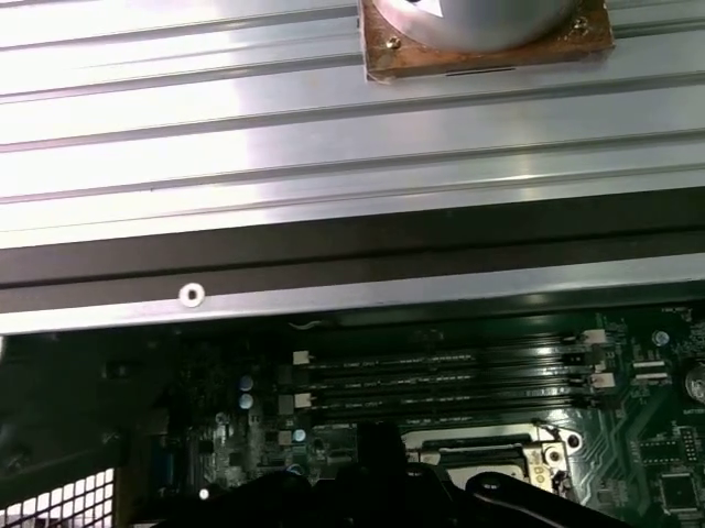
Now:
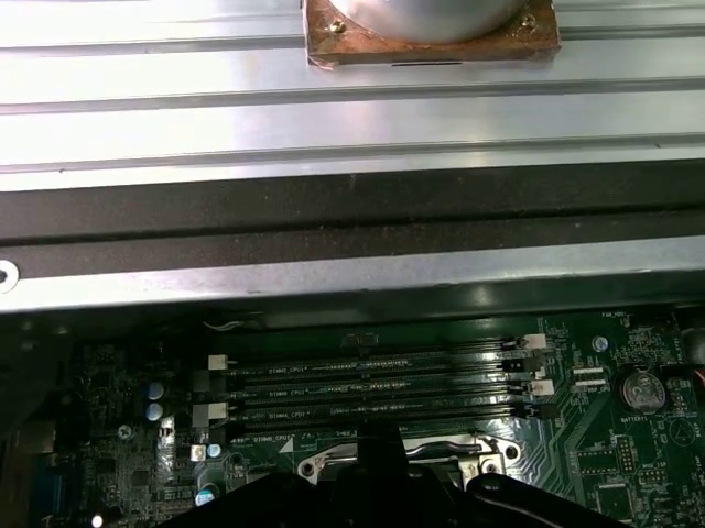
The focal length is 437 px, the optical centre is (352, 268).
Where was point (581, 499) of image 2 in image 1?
[643, 487]
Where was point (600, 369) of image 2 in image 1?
[662, 362]
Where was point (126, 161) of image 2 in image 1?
[207, 178]
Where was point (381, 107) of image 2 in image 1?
[436, 116]
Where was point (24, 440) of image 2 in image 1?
[144, 423]
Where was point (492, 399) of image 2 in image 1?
[554, 391]
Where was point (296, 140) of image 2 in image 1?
[359, 152]
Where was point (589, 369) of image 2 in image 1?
[650, 362]
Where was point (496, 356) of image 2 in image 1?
[556, 351]
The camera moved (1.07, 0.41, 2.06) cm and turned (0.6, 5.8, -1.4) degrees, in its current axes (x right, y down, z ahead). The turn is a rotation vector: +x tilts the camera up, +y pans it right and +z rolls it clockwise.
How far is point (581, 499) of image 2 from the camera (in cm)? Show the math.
Match in image 1: (643, 487)
Lens distortion: small
With the camera's turn undone = (643, 487) rotated by (-0.6, -5.8, 1.4) degrees = (579, 486)
Disparity in y = 486 − 499 = -13 px
Pixels from centre = 486 − 268 = 218 px
Depth = (focal length × move down − pixels from centre × move ahead) ÷ disparity = (437 × 0.41 − 218 × 2.06) ÷ (-13) = (179.17 − 449.08) ÷ (-13) = -269.91 ÷ (-13) = 20.8 cm
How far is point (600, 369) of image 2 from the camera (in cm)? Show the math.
Match in image 1: (662, 362)
Lens distortion: small
With the camera's turn undone = (662, 362) rotated by (-0.6, -5.8, 1.4) degrees = (598, 367)
Disparity in x = 598 − 600 = -2 px, too small to triangulate
Depth by eye ≈ 21.2 cm
